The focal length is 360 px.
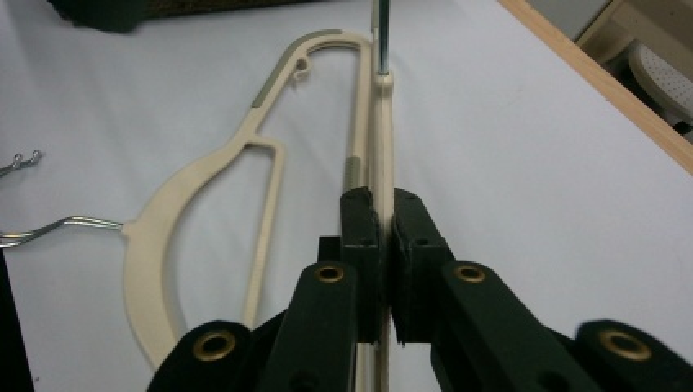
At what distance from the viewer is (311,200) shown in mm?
229

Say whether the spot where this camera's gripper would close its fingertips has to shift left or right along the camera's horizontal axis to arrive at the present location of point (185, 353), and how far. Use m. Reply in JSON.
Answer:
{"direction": "left", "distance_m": 0.034}

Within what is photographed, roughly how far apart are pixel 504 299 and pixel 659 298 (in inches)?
10.80

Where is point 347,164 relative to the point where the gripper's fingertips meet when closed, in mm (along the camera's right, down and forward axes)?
(-8, -28, 135)

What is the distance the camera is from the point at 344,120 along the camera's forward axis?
0.888 feet

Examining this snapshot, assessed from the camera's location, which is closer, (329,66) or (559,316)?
(559,316)

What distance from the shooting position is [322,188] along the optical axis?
235 millimetres

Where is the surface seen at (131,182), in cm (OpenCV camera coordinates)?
(-12.6, -0.8, 20.7)

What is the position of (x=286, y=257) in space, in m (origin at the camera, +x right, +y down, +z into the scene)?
(-0.034, 0.036, 0.205)

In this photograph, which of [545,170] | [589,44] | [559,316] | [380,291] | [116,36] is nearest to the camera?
[380,291]

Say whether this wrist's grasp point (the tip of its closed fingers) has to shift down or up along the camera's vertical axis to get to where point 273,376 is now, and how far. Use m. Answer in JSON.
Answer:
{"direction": "down", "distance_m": 0.018}

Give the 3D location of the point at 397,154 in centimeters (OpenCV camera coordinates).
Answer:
(3.9, -3.1, 26.5)

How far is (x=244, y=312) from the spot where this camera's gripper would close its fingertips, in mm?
109

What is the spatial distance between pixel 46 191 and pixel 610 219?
385 mm

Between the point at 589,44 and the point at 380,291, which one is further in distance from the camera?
the point at 589,44

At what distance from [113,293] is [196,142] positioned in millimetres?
101

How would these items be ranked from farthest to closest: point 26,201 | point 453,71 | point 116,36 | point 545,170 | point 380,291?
1. point 453,71
2. point 545,170
3. point 116,36
4. point 26,201
5. point 380,291

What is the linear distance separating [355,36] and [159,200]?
21.2 cm

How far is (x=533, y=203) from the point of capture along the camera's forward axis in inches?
10.66

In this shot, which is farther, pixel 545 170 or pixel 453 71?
pixel 453 71

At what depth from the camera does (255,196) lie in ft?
0.725

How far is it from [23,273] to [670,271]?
41.3 centimetres

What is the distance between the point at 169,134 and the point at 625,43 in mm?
1946

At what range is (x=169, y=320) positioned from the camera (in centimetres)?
17.3

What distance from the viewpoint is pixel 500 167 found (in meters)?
0.283

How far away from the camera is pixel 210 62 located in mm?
270

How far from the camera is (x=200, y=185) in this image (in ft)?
0.691
